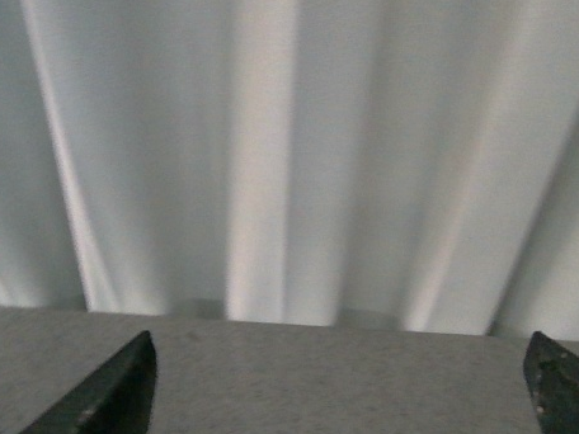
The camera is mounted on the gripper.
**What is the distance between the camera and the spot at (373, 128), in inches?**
16.5 in

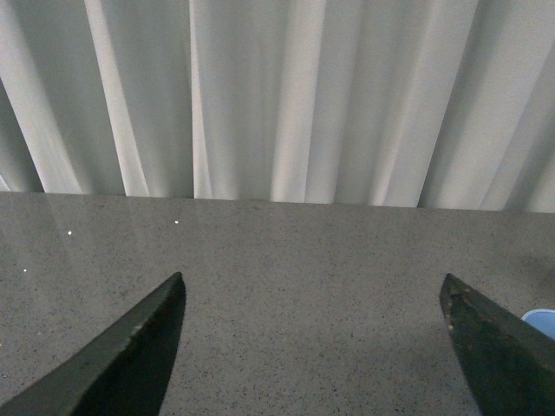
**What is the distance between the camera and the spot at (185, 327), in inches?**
16.1 in

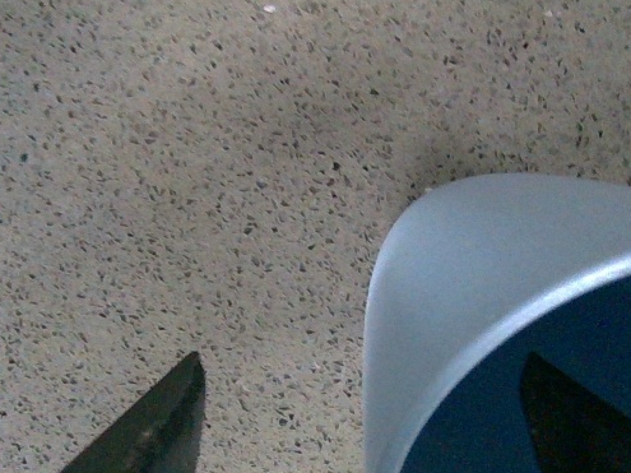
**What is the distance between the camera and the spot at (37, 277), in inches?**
7.1 in

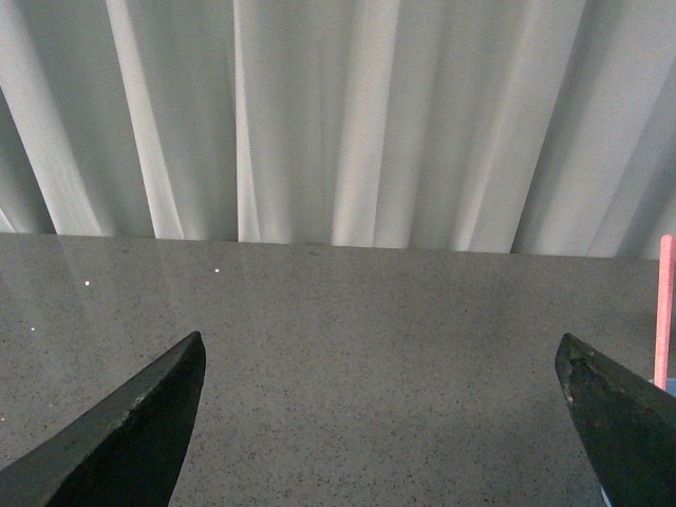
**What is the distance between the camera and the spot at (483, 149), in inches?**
22.7 in

